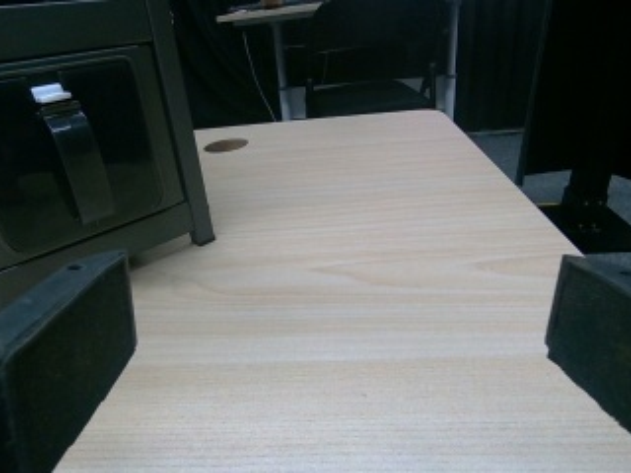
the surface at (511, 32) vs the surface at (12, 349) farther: the surface at (511, 32)
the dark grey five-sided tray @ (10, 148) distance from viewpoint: 25.3 cm
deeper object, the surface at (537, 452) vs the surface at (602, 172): the surface at (602, 172)
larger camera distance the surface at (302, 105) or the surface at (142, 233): the surface at (302, 105)
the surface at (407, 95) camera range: 161.4 cm
